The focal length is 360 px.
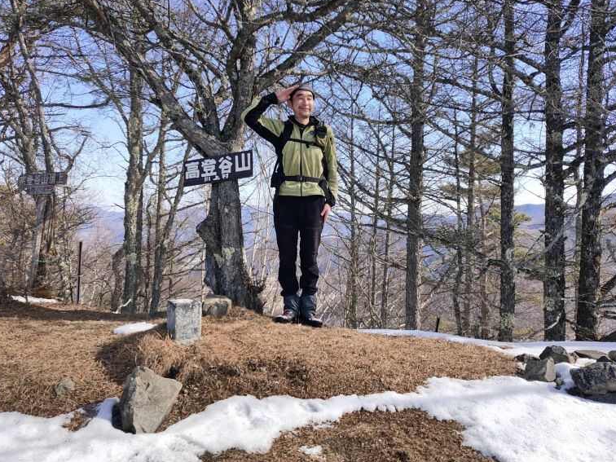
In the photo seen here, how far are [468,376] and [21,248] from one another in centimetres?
1175

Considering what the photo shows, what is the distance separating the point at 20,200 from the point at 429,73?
1338 centimetres

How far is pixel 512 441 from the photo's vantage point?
7.02 ft

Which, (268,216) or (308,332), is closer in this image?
(308,332)

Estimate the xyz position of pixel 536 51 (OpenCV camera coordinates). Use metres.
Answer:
(2.40, -1.89, 3.82)

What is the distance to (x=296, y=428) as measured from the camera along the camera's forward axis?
225 cm

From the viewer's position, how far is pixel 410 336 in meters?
4.31

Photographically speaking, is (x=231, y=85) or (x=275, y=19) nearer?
(x=275, y=19)

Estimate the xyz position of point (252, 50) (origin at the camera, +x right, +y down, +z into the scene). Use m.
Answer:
(-0.71, -2.30, 4.59)

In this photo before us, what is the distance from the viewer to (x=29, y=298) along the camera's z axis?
242 inches

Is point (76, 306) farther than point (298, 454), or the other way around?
point (76, 306)

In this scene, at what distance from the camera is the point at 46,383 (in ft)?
8.29

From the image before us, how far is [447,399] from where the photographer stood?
8.38ft

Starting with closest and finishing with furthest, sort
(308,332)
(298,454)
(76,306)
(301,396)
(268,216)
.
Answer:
(298,454) → (301,396) → (308,332) → (76,306) → (268,216)

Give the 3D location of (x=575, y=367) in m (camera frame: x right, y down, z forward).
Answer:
(2.20, 1.12, 3.03)

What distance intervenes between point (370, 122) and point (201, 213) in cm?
1894

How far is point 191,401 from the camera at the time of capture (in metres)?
2.48

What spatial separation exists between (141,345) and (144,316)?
2008mm

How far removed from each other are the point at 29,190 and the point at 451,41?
23.3 feet

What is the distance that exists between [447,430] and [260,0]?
514 cm

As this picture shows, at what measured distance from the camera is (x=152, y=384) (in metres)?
2.34

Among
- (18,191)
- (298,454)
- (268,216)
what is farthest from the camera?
(268,216)

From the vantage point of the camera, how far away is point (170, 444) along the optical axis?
2.07m
